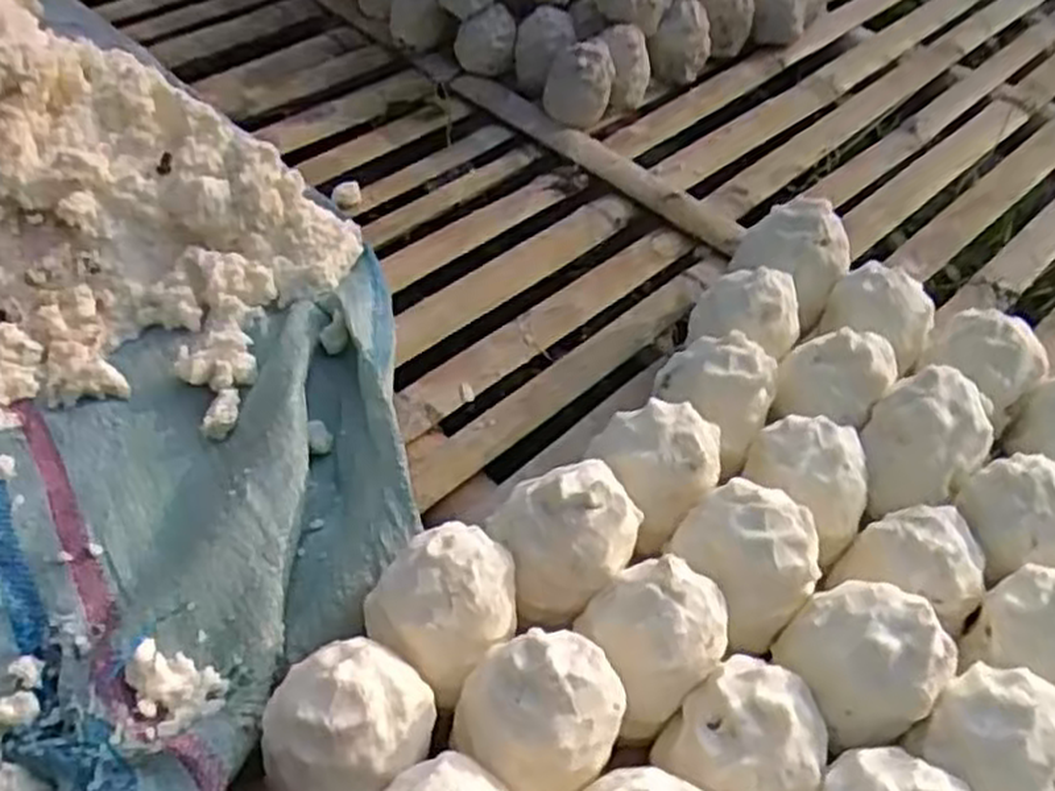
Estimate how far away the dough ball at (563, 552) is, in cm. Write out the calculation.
Edges: (514, 563), (642, 514)
Actual span ≈ 8.1 cm
Span in pixels = √((642 − 514)² + (563 − 514)²) = 137 px
Focal length ≈ 920 px
Depth = focal length × actual span ÷ span in pixels = 920 × 8.1 ÷ 137 = 54.4 cm
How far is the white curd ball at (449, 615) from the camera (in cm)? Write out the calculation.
Edges: (497, 542), (399, 656)
Actual span ≈ 8.3 cm
Span in pixels = √((497 − 399)² + (656 − 542)²) = 150 px
Depth = focal length × actual span ÷ span in pixels = 920 × 8.3 ÷ 150 = 50.9 cm
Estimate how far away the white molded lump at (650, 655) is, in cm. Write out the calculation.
Edges: (727, 609), (620, 731)
Actual span ≈ 9.1 cm
Span in pixels = √((727 − 620)² + (731 − 609)²) = 162 px
Depth = focal length × actual span ÷ span in pixels = 920 × 9.1 ÷ 162 = 51.7 cm
